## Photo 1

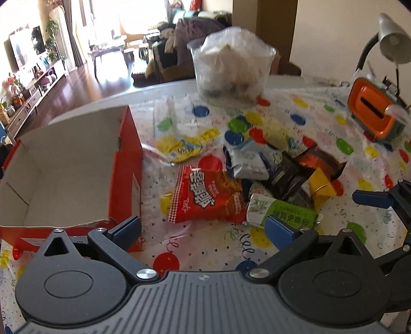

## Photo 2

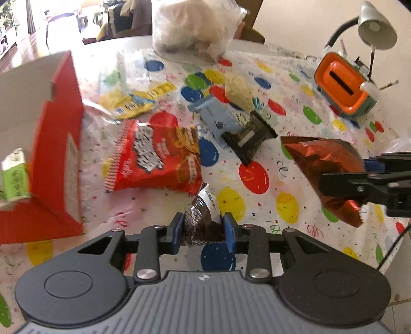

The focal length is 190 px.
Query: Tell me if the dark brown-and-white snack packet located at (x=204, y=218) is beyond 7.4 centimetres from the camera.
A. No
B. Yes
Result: B
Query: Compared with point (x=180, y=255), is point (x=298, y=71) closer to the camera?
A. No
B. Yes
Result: A
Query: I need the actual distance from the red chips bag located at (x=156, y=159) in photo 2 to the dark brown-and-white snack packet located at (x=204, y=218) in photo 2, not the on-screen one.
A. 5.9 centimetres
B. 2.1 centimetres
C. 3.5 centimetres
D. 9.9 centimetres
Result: D
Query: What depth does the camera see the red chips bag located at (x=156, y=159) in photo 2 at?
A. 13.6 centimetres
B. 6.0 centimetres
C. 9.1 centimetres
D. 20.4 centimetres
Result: D
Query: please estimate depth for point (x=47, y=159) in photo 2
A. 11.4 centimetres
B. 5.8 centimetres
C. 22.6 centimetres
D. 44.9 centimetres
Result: A
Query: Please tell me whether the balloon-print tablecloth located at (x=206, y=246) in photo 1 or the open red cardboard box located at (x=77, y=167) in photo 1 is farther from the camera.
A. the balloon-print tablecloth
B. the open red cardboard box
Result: B
